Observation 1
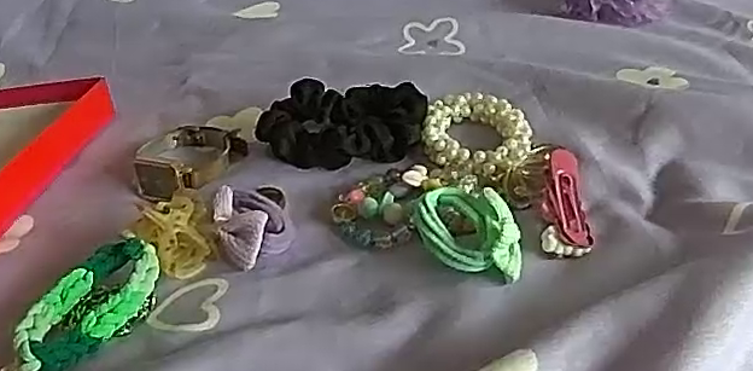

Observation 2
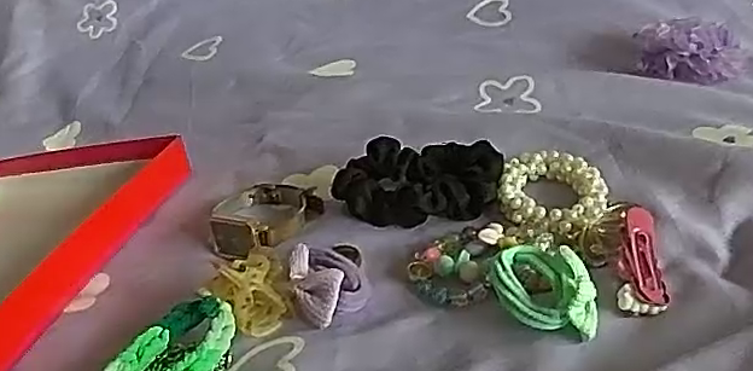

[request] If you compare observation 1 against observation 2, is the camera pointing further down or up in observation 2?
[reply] up
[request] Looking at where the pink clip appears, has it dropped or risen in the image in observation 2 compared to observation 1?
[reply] dropped
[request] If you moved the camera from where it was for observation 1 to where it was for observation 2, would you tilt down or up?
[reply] up
